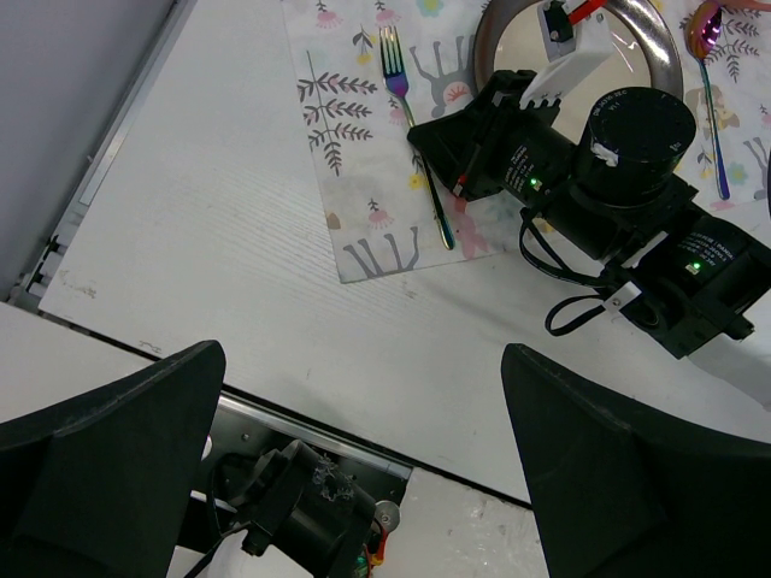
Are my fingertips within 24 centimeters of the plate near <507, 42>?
no
